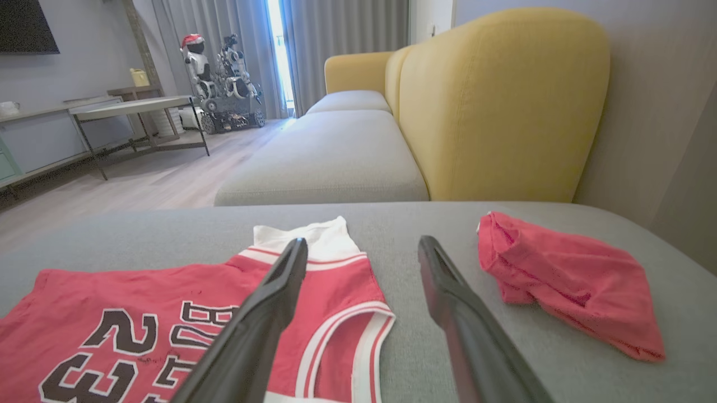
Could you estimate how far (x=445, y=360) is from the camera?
0.23m

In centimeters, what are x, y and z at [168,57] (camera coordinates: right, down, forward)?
(-225.7, -196.2, 317.4)

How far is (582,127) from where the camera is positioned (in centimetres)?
52.9

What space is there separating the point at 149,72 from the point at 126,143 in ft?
3.26

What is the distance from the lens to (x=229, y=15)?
10.224 feet

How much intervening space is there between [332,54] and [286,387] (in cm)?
386.1

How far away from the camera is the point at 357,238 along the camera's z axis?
1.253 feet

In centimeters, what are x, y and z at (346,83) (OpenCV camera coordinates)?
(-12.6, -139.2, 273.3)

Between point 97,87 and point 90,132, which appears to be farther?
point 97,87

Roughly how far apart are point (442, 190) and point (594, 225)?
11.74 inches

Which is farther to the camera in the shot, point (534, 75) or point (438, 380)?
point (534, 75)

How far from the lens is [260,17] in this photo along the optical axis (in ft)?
10.34

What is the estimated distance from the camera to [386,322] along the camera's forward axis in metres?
0.26

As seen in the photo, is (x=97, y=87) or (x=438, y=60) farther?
(x=97, y=87)

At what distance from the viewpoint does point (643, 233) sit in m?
0.39

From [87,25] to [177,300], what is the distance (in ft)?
11.17

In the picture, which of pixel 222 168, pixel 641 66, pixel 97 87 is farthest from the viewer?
pixel 97 87

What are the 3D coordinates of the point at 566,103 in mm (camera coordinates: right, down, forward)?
(391, -226, 508)

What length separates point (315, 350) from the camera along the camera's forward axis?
233 millimetres

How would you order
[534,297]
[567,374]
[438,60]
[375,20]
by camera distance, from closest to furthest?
[567,374] < [534,297] < [438,60] < [375,20]

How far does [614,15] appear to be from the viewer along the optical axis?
486 millimetres

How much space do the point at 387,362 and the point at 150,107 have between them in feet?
7.88

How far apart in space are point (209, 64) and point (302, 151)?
337.2 centimetres
